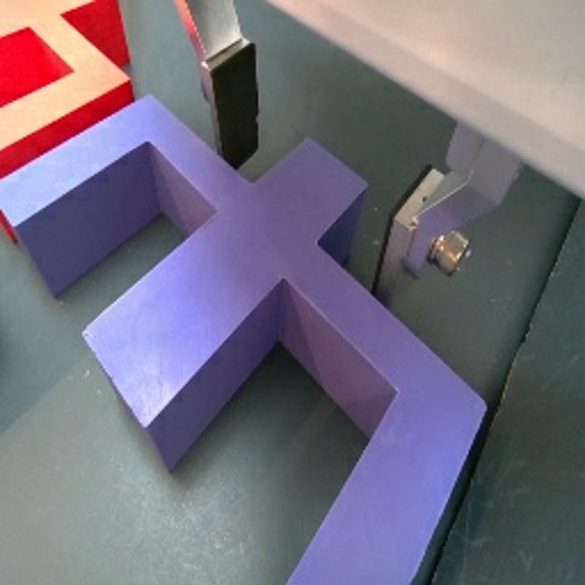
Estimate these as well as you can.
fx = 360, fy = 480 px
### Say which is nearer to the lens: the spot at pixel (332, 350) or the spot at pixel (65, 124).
the spot at pixel (332, 350)

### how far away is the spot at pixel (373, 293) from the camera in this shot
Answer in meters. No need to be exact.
0.14 m

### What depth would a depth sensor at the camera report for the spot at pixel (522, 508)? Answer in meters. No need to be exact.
0.10 m

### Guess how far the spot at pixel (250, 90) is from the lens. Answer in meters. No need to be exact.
0.16 m

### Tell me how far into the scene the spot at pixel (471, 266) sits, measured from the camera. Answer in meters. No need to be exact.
0.16 m

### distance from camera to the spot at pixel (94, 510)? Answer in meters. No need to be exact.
0.11 m

